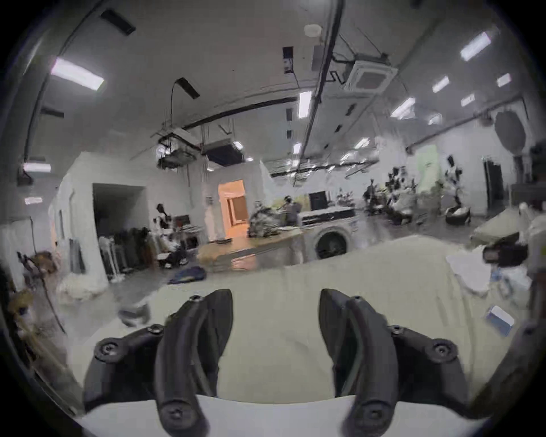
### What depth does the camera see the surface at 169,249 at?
About 334.8 centimetres from the camera.

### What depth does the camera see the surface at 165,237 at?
About 326.3 centimetres from the camera.

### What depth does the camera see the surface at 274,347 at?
About 39.2 centimetres from the camera.

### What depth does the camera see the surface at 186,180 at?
About 591.4 centimetres from the camera.

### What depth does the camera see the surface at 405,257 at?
About 74.3 centimetres from the camera.

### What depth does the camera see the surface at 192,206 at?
About 594.5 centimetres from the camera.

